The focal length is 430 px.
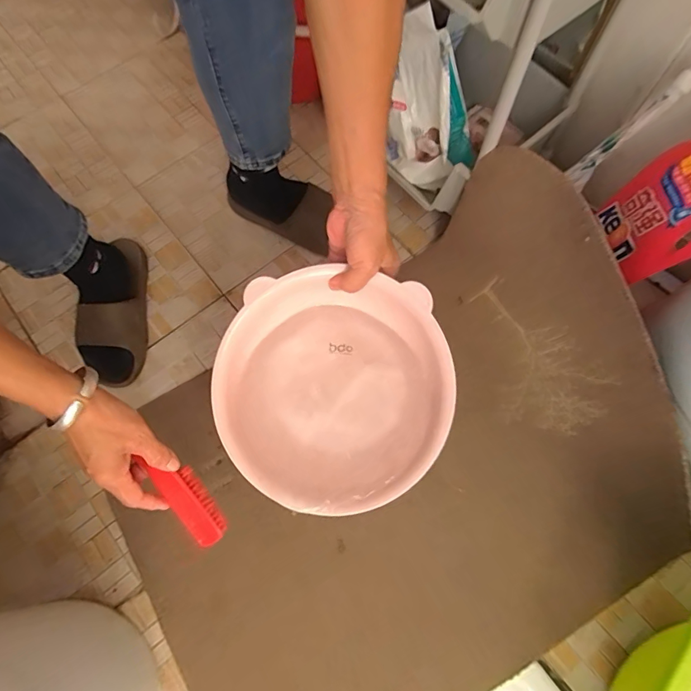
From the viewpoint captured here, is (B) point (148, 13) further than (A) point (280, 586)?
Yes

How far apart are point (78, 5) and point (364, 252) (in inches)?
35.79

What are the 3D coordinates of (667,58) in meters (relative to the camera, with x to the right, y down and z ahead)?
(0.359, -0.318, 0.519)

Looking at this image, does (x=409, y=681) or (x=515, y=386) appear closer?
(x=409, y=681)

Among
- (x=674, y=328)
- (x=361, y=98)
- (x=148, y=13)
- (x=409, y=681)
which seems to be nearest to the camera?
(x=361, y=98)

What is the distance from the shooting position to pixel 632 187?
583 millimetres

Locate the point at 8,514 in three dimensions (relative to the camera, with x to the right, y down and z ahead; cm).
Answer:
(-48.9, 24.5, 59.0)

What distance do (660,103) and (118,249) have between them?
29.61 inches

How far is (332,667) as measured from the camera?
52.7 cm

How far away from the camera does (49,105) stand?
816 mm

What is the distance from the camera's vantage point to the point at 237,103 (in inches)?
20.23

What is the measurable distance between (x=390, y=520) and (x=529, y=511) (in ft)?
0.64

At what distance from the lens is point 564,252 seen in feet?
1.78

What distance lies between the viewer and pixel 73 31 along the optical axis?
873mm

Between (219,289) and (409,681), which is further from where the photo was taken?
(219,289)

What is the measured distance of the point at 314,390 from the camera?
0.54 metres

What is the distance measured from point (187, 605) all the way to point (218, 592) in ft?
0.14

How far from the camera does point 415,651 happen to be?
0.53m

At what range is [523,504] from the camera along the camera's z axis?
0.60 meters

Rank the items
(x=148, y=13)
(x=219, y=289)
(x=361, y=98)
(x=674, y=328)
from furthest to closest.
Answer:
(x=148, y=13) > (x=219, y=289) > (x=674, y=328) > (x=361, y=98)

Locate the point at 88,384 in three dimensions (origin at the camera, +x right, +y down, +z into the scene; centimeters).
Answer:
(-22.8, 3.6, 37.2)

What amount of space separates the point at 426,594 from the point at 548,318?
41.1 cm

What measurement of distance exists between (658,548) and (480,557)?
0.718 feet
